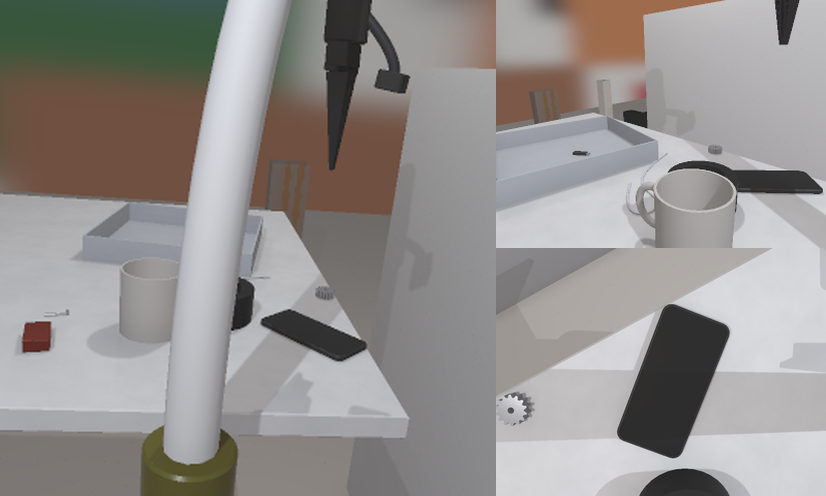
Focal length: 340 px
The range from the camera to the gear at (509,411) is thirteen inches.
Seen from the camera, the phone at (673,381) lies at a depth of thirteen inches.
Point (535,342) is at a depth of forty-nine inches.
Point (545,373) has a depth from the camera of fourteen inches.
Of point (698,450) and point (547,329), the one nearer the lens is point (698,450).
